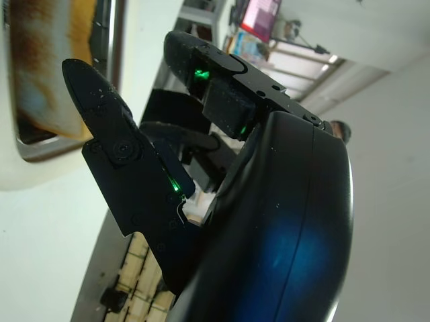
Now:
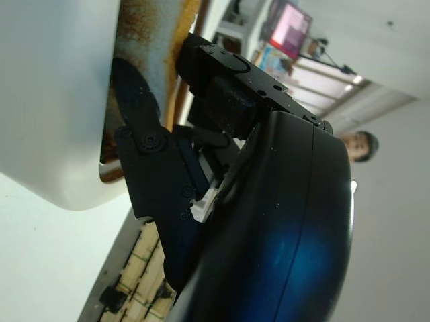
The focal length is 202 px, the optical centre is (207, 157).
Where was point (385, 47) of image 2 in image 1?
[357, 24]
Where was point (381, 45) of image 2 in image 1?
[353, 22]
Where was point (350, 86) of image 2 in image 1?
[326, 66]
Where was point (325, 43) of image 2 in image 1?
[298, 24]
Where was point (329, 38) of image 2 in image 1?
[302, 19]
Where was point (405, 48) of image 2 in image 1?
[375, 23]
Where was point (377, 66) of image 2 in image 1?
[350, 44]
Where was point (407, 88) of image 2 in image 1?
[380, 63]
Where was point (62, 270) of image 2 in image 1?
[40, 270]
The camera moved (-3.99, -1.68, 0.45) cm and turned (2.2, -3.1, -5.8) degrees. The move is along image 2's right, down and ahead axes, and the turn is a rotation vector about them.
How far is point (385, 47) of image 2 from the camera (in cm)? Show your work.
Match in image 1: (357, 24)
Lens distortion: too large to triangulate
Estimated depth ≈ 265.5 cm
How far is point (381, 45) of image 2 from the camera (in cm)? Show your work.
Match in image 1: (353, 22)
Lens distortion: too large to triangulate
Estimated depth ≈ 266.6 cm
